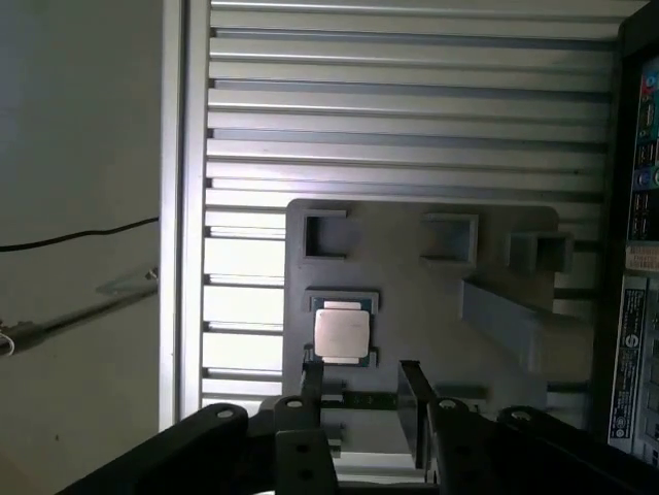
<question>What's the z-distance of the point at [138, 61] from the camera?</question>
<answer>Roughly 45.4 in from the viewpoint.</answer>
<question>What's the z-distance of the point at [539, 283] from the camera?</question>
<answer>Roughly 12.8 in from the viewpoint.</answer>
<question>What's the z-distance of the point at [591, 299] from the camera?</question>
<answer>Roughly 13.1 in from the viewpoint.</answer>
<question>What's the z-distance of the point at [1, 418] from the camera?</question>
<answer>Roughly 48.5 in from the viewpoint.</answer>
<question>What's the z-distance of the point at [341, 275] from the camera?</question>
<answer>Roughly 12.9 in from the viewpoint.</answer>
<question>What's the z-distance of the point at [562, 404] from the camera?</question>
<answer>Roughly 13.3 in from the viewpoint.</answer>
